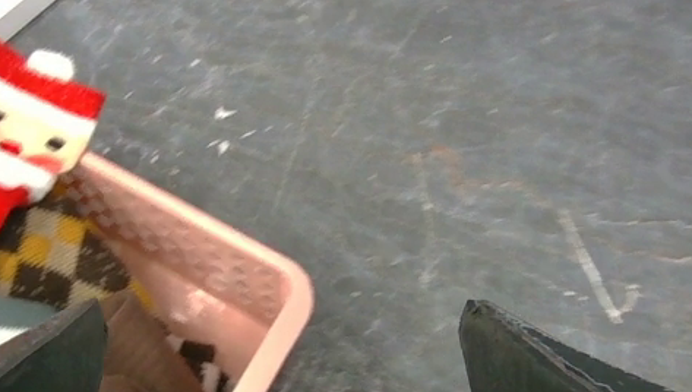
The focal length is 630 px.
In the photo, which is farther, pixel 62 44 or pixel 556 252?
pixel 62 44

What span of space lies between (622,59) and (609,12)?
0.132ft

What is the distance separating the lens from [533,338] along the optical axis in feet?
0.377

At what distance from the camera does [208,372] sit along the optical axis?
29.6 cm

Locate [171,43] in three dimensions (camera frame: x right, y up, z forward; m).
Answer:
(-0.118, 0.103, 0.425)

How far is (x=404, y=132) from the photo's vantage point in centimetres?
39.7

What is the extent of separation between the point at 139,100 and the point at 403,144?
17.0 centimetres

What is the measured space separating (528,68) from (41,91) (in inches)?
11.62

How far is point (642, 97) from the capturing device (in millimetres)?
417

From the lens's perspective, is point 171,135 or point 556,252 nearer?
point 556,252

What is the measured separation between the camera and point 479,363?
0.448 ft

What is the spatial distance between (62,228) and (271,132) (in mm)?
158

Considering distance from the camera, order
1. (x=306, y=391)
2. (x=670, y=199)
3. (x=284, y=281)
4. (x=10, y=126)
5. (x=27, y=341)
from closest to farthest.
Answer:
(x=27, y=341) → (x=284, y=281) → (x=10, y=126) → (x=306, y=391) → (x=670, y=199)

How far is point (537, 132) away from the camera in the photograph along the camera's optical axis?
40.1 centimetres

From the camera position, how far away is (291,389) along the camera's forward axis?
0.317 metres

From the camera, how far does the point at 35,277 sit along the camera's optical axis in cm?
25.4

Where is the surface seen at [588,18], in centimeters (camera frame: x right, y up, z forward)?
(16.1, 11.8, 44.8)

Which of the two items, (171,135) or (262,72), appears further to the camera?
(262,72)

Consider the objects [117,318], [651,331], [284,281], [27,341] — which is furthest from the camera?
[651,331]

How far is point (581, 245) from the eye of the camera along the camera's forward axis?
1.197ft

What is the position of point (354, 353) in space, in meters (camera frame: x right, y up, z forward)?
(0.004, -0.083, 0.328)

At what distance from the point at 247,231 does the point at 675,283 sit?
23.6 cm

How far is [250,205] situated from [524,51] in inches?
8.18
